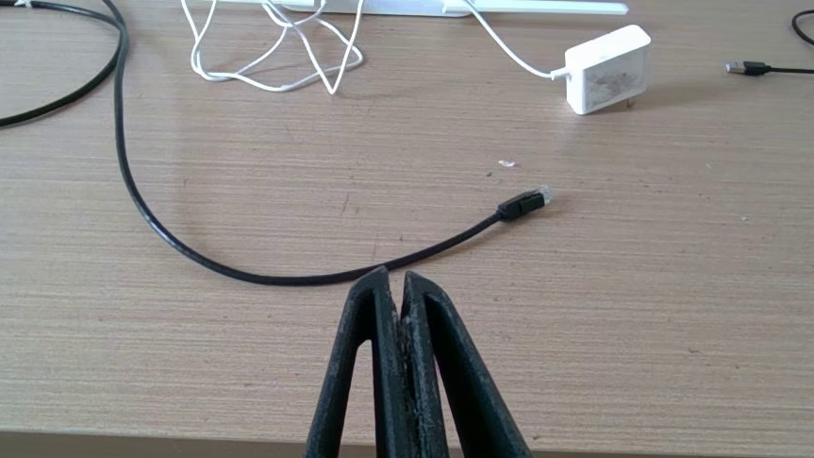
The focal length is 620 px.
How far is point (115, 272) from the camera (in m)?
0.40
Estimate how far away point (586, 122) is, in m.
0.50
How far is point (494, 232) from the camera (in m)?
0.42
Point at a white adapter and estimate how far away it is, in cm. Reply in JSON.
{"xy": [608, 60], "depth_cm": 47.6}
